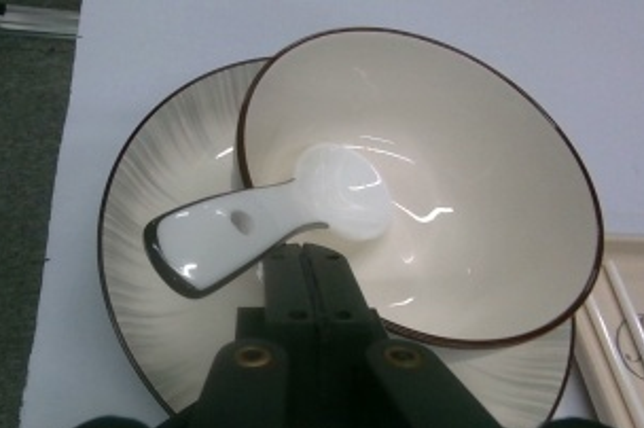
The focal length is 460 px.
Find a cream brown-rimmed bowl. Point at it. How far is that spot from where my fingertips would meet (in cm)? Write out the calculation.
Where the fingertips would meet: pixel (295, 284), depth ≈ 11.4 cm
Cream brown-rimmed bowl: pixel (475, 274), depth ≈ 17.4 cm
Ahead = object depth - fingertip depth = 17.4 - 11.4 = 6.0 cm
Right of the fingertips ≈ 7.3 cm
Down from the fingertips ≈ 0.0 cm
Straight-line distance = √(ahead² + right² + down²) = √(6.0² + 7.3² + 0.0²) = 9.4 cm
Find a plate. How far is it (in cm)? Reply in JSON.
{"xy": [172, 168], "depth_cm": 18.8}
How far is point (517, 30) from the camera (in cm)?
30.9
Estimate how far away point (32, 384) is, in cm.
16.4
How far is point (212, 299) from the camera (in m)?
0.182
